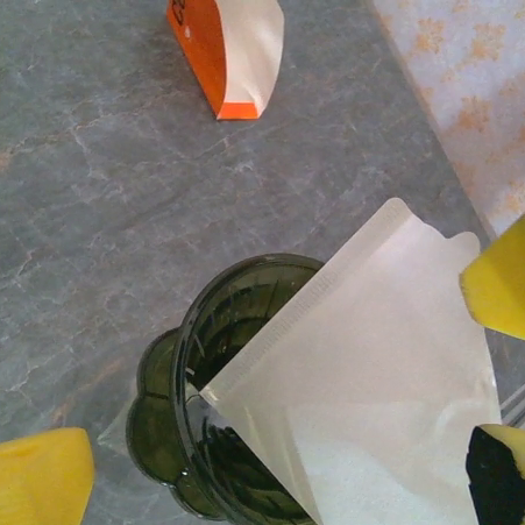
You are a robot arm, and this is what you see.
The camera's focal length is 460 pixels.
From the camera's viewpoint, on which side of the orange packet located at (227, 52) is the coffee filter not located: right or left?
left

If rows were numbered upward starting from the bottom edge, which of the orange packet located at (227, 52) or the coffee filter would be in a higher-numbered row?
the orange packet

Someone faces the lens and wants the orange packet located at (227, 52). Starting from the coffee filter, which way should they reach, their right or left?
right

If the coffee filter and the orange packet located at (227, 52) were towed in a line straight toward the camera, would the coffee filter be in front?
yes

